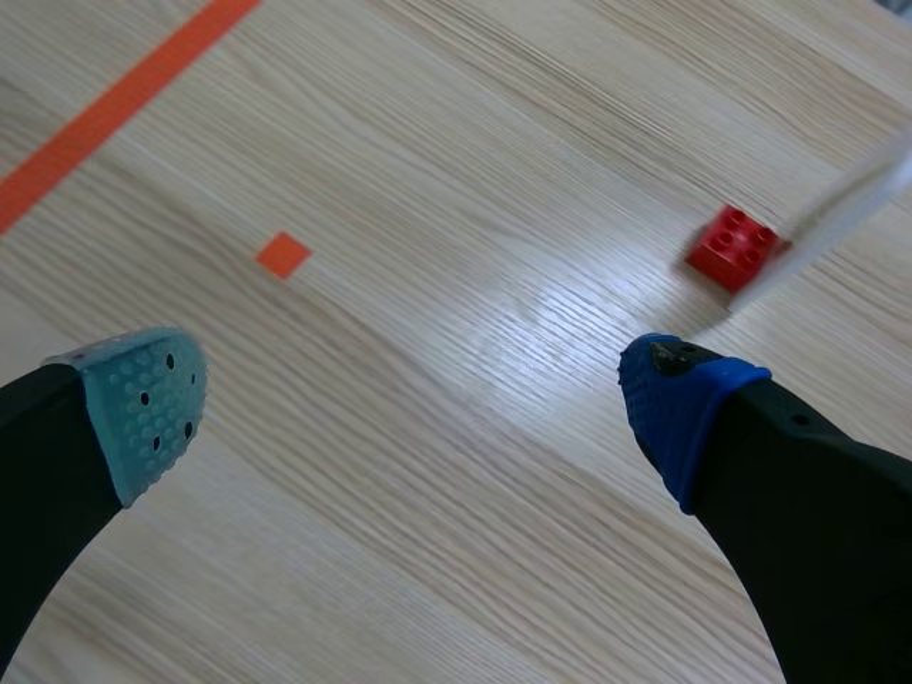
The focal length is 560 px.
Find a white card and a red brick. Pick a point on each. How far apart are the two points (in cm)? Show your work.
White card: at (841, 214), depth ≈ 23.4 cm
Red brick: at (736, 248), depth ≈ 30.0 cm
Offset in the image plane ≈ 1.4 cm
Depth offset = 30.0 − 23.4 = 6.6 cm
Straight-line distance = √(offset in the image plane² + depth offset²) = √(1.4² + 6.6²) = 6.7 cm
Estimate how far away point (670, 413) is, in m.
0.099
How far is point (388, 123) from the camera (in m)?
0.307
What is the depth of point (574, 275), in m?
0.302
